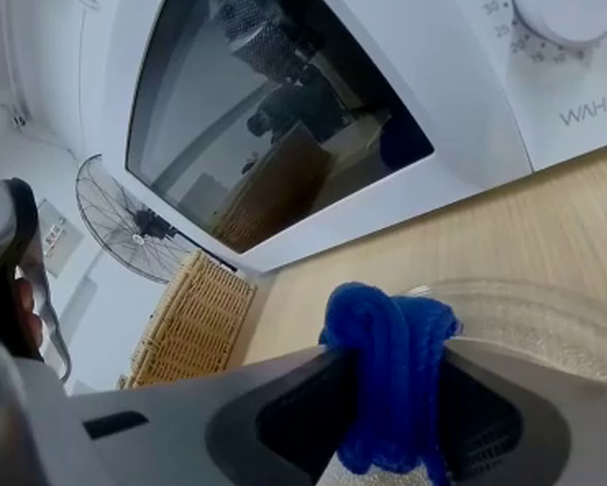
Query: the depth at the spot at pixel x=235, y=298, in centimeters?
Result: 35.8
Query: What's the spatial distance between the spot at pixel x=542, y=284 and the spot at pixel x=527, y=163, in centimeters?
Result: 6.6
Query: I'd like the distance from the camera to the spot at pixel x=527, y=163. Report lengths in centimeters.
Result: 9.0
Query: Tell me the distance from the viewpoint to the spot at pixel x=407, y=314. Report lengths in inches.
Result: 3.7
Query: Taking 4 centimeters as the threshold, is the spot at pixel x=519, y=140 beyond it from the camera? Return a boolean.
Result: true
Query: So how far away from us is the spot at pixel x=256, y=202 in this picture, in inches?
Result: 8.9
